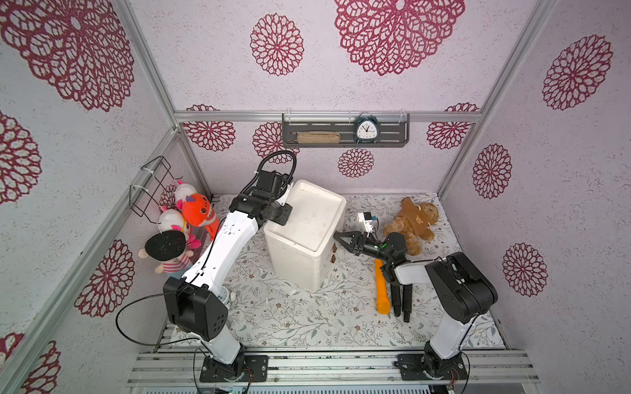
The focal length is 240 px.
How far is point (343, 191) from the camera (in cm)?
128.0
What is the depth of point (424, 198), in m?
1.23
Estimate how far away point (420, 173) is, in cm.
119.6
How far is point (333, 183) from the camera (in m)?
1.25
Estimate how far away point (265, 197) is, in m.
0.61
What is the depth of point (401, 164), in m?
1.16
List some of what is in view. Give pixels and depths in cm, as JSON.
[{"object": "white plastic drawer cabinet", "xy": [302, 251], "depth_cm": 73.7}, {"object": "brown gingerbread plush toy", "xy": [413, 221], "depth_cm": 102.4}]
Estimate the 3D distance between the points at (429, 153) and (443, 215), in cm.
30.2
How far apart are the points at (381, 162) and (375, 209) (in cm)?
22.5
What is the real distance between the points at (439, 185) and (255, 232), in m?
1.05
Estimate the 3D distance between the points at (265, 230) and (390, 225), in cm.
51.1
